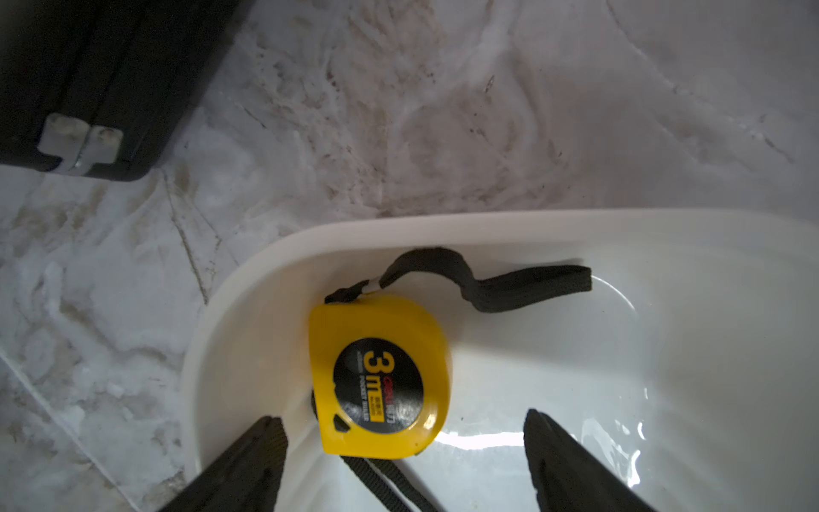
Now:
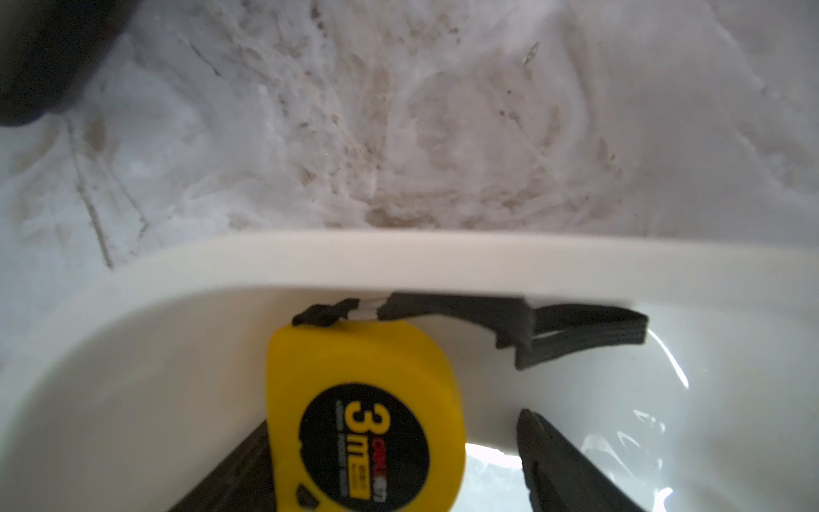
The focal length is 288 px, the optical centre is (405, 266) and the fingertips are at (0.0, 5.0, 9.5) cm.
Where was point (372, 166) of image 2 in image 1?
[378, 180]
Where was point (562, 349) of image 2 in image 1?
[524, 300]
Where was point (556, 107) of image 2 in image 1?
[512, 121]
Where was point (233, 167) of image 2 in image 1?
[278, 192]
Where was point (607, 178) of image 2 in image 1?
[557, 170]
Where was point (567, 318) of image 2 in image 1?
[531, 277]
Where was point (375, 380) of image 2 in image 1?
[382, 334]
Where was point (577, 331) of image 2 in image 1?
[537, 285]
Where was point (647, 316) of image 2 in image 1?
[590, 268]
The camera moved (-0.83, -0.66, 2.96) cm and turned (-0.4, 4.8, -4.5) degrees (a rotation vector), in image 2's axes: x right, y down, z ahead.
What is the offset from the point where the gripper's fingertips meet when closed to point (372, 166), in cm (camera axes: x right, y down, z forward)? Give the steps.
Match in image 1: (378, 180)
Lens distortion: small
Without the rotation = (378, 180) rotated by (0.4, -4.8, 4.5) degrees = (360, 174)
Disparity in x = 360 − 372 = -12 px
Pixels from centre = 360 − 405 = -45 px
Depth = (focal length × move right − pixels from centre × move ahead) / disparity = (288 × (-0.83) − (-45) × 2.96) / (-12) = (-239.04 − (-133.2)) / (-12) = -105.84 / (-12) = 8.8 cm
Right of the camera ≈ -1.0 cm
Down from the camera ≈ -2.9 cm
From the fingertips = (right, down, depth) − fingertips = (-1.0, -2.9, 8.8) − (0.0, 5.0, 9.5) = (-1.0, -7.9, -0.7) cm
Would the fingertips close on that exact spot? no
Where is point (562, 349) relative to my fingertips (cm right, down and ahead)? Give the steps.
Match in image 1: (524, 300)
Lens distortion: small
Without the rotation = (524, 300) rotated by (0.4, -4.8, 4.5) degrees = (494, 305)
Disparity in x = 494 − 562 = -68 px
Pixels from centre = 494 − 405 = 89 px
Depth = (focal length × move right − pixels from centre × move ahead) / disparity = (288 × (-0.83) − 89 × 2.96) / (-68) = (-239.04 − 263.44) / (-68) = -502.48 / (-68) = 7.4 cm
Right of the camera = (x − centre x) × depth / focal length = (562 − 405) × 7.4 / 288 = 4.0 cm
Down from the camera = (y − centre y) × depth / focal length = (349 − 266) × 7.4 / 288 = 2.1 cm
From the fingertips = (right, down, depth) − fingertips = (4.0, 2.1, 7.4) − (0.0, 5.0, 9.5) = (4.0, -2.9, -2.1) cm
Would the fingertips close on that exact spot? no
